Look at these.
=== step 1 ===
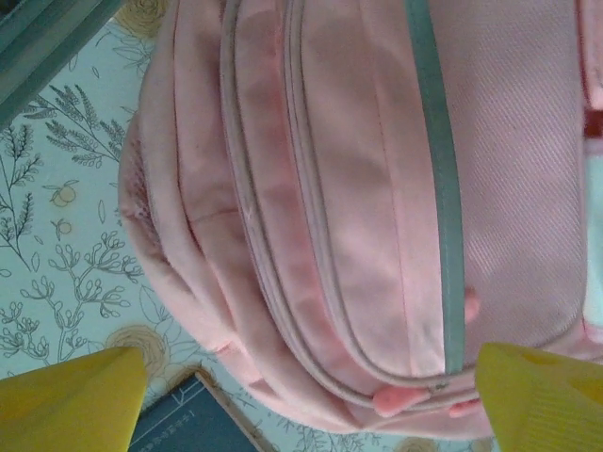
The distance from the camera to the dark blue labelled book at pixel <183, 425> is two hundred twenty-nine millimetres.
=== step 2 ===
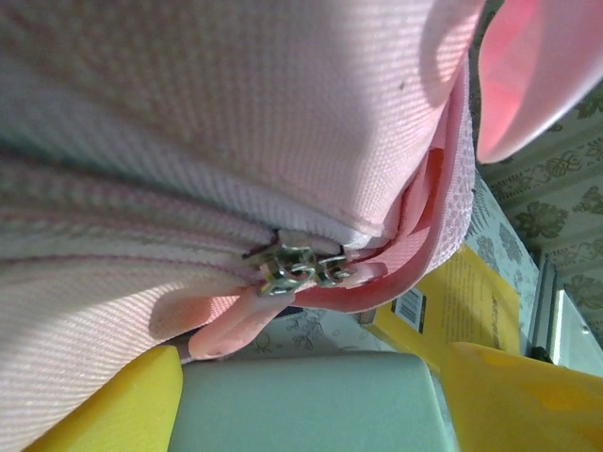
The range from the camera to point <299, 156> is sixty-six millimetres.
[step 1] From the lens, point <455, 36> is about one hundred sixty-five millimetres away.
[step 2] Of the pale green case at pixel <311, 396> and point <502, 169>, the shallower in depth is the pale green case at pixel <311, 396>.
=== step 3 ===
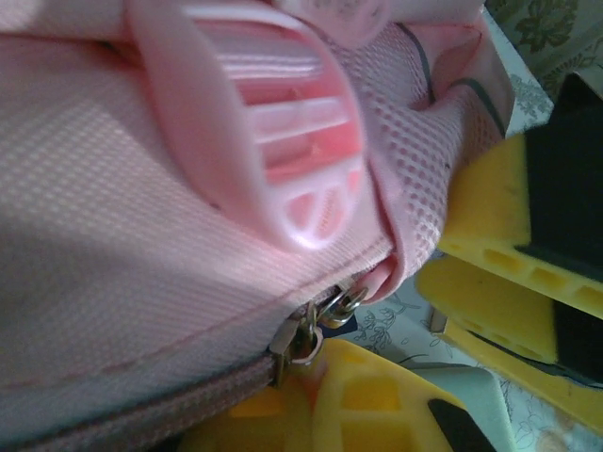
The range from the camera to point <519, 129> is four hundred two millimetres.
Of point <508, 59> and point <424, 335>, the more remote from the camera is point <508, 59>.
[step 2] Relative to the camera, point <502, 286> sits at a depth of four hundred two millimetres.
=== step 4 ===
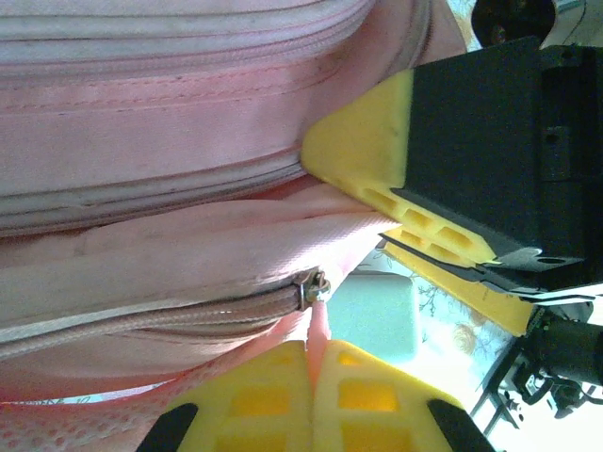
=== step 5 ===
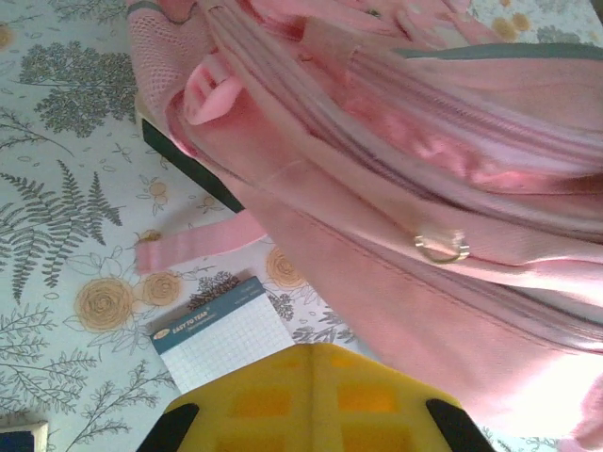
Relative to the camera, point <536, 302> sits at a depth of one hundred eleven millimetres.
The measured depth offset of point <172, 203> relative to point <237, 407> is two hundred thirty-seven millimetres.
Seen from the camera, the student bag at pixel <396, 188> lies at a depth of one hundred thirteen millimetres.
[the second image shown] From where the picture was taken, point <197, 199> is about sixty-two millimetres away.
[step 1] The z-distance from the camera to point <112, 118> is two hundred twenty-four millimetres.
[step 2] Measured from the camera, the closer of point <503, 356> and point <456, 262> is point <503, 356>.
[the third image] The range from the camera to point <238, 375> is sixty-six millimetres.
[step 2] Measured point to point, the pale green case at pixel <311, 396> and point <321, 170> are one hundred thirty millimetres apart.
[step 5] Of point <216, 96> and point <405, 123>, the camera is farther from point <216, 96>.
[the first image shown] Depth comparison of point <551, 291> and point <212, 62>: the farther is point <551, 291>.
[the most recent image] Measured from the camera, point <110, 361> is two hundred sixty-six millimetres away.
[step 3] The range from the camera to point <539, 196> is ninety millimetres.
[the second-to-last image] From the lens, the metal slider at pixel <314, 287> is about one hundred millimetres away.
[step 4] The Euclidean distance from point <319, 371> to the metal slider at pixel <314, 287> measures twenty-nine millimetres.
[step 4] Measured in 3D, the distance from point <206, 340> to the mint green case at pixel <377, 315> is one hundred eighty-four millimetres.
